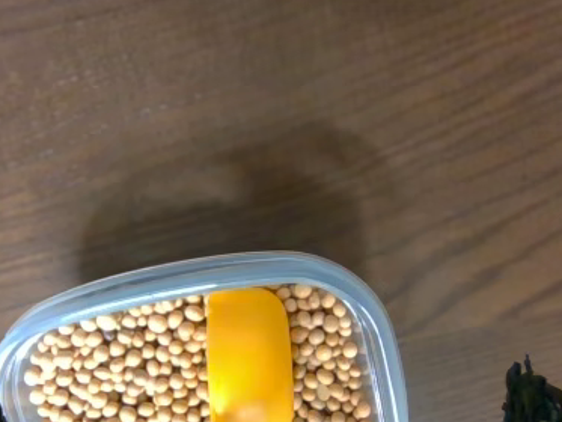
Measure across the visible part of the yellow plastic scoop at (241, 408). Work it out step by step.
True span ≈ 3.0 cm
Edge pixels: (212, 410), (292, 407)
Span in the image = √((292 − 212)² + (410 − 407)²) = 80 px
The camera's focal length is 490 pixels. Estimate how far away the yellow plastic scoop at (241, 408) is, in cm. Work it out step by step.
Depth = focal length × true span / span in the image = 490 × 3.0 / 80 = 18.4 cm
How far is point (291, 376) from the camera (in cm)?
18.9
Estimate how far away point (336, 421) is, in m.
0.207
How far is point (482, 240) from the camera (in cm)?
24.9
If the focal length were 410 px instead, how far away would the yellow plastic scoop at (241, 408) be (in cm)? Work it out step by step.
Depth = focal length × true span / span in the image = 410 × 3.0 / 80 = 15.4 cm
